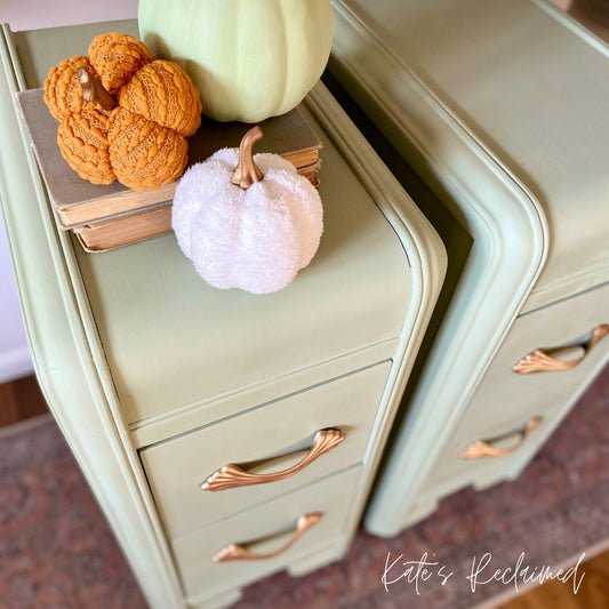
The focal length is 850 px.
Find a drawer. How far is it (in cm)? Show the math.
Pixel: (264, 450)
Edge pixels: (157, 498), (381, 395)
Apparent size = sqrt((381 - 157)^2 + (498 - 395)^2) = 247 px
Real size ≈ 21.1 cm
Distance = focal length * real size / apparent size = 850 * 21.1 / 247 = 72.6 cm
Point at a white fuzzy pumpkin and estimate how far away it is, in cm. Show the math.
Pixel: (247, 219)
Edge pixels: (183, 175), (309, 262)
Apparent size = sqrt((309 - 183)^2 + (262 - 175)^2) = 153 px
Real size ≈ 10.3 cm
Distance = focal length * real size / apparent size = 850 * 10.3 / 153 = 57.2 cm
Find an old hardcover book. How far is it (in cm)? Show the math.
Pixel: (122, 199)
Edge pixels: (42, 174), (319, 144)
Apparent size = sqrt((319 - 42)^2 + (174 - 144)^2) = 279 px
Real size ≈ 19.8 cm
Distance = focal length * real size / apparent size = 850 * 19.8 / 279 = 60.3 cm
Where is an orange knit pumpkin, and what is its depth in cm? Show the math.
Pixel: (134, 119)
Edge pixels: (70, 58), (181, 174)
Apparent size = sqrt((181 - 70)^2 + (174 - 58)^2) = 161 px
Real size ≈ 10.5 cm
Distance = focal length * real size / apparent size = 850 * 10.5 / 161 = 55.4 cm
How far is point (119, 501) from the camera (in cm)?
70.1
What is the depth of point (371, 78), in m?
0.770
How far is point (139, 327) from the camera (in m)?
0.583
